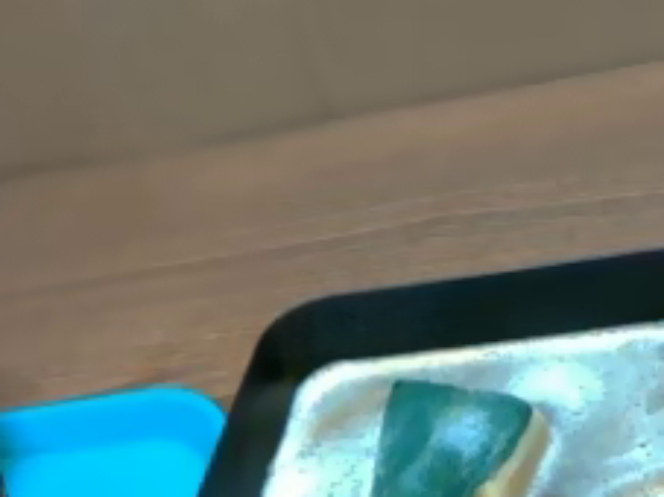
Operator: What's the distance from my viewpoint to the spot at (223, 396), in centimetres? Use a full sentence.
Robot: The image puts the spot at (223, 396) at a depth of 43.3 centimeters.
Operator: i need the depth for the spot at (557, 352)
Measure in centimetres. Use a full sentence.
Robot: The camera sees the spot at (557, 352) at a depth of 36.3 centimeters.
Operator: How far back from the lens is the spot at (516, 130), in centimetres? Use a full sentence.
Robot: Looking through the camera, the spot at (516, 130) is about 56.3 centimeters away.
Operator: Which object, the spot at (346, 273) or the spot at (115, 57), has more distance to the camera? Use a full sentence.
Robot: Of the spot at (346, 273) and the spot at (115, 57), the one with the larger depth is the spot at (115, 57).
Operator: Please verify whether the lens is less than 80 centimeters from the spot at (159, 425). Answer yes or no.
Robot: Yes
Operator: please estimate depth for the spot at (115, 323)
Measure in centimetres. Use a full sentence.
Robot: In camera coordinates, the spot at (115, 323) has a depth of 51.2 centimeters.
